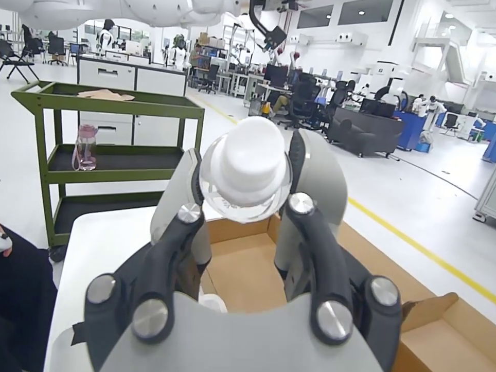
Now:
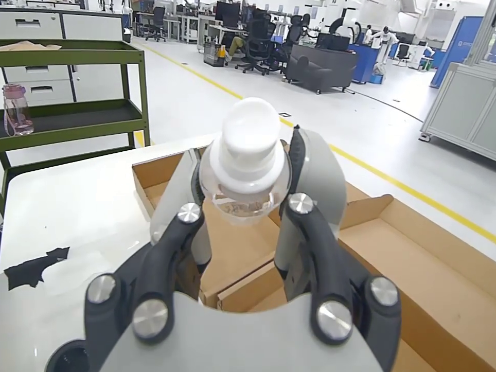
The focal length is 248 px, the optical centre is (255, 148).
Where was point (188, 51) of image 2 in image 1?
[234, 104]
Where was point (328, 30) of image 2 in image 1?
[373, 96]
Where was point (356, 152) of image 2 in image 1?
[400, 224]
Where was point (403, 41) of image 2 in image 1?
[451, 111]
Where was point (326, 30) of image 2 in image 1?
[372, 97]
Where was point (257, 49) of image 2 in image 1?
[300, 108]
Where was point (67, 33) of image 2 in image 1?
[138, 85]
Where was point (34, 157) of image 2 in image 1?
[88, 190]
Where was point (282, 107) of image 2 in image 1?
hidden
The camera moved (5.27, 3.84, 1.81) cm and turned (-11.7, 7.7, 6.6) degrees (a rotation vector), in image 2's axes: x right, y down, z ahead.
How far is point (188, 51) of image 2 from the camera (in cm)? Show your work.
Match in image 1: (234, 104)
Lens distortion: small
Corrected for the turn = (234, 104) rotated by (11.7, -7.7, -6.6) degrees = (189, 52)
Parallax in x = 189 - 188 = 1 px, too small to triangulate
Depth ≈ 516.6 cm
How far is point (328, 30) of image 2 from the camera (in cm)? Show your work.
Match in image 1: (373, 96)
Lens distortion: small
Corrected for the turn = (373, 96) rotated by (11.7, -7.7, -6.6) degrees = (331, 32)
Parallax in x = 331 - 328 = 3 px, too small to triangulate
Depth ≈ 357.0 cm
